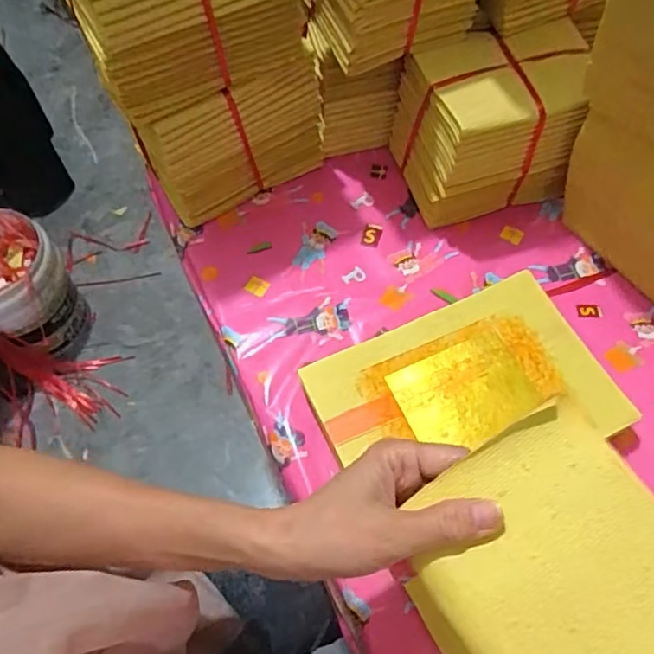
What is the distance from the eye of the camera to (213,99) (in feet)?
1.622

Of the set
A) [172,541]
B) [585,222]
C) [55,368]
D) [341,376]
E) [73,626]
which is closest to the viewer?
[73,626]

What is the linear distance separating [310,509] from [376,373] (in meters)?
0.180

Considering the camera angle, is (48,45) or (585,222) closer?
(585,222)

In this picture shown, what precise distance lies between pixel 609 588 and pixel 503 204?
0.395 meters

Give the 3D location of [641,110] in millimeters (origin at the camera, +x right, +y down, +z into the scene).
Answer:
(230, -159, 417)

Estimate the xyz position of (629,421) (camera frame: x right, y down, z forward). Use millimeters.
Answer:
(238, 74, 451)

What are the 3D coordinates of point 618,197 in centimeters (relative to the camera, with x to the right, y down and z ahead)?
(24.6, -10.9, 48.1)

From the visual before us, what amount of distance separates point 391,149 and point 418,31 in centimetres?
15.1

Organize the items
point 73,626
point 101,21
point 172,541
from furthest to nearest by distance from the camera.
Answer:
1. point 101,21
2. point 172,541
3. point 73,626

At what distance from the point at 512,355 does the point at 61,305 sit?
3.597 feet

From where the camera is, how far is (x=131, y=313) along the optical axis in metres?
1.443

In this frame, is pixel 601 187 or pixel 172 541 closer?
pixel 172 541

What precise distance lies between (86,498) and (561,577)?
0.265 metres

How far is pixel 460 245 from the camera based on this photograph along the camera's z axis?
57.6 cm

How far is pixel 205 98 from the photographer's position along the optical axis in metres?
0.490

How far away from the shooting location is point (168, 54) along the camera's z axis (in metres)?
0.441

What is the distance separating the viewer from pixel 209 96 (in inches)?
19.32

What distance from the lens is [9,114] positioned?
1.656 m

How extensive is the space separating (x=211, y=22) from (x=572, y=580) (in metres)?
0.437

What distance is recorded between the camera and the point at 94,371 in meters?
1.365

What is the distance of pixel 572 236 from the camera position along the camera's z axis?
573 mm

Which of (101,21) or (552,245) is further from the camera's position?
(552,245)
